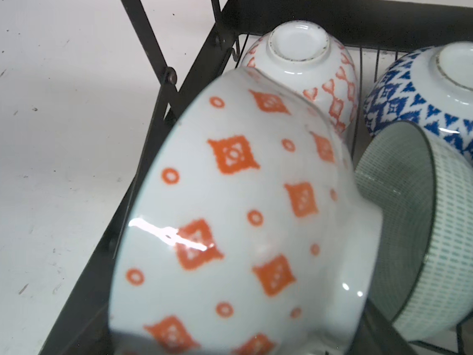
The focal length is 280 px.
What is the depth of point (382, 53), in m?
0.296
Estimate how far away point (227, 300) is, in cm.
6.6
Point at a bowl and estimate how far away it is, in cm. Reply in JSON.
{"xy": [245, 256], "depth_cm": 6.7}
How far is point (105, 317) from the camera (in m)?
0.076
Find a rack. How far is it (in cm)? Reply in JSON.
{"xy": [387, 27], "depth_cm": 27.4}
